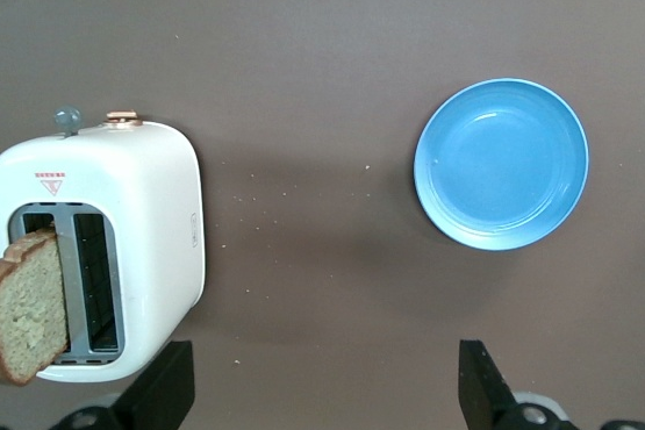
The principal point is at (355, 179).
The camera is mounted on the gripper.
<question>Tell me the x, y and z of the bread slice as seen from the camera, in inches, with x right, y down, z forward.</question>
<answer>(-10.1, 3.7, 13.5)</answer>
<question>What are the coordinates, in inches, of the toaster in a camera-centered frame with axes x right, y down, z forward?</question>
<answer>(-7.7, 0.2, 14.4)</answer>
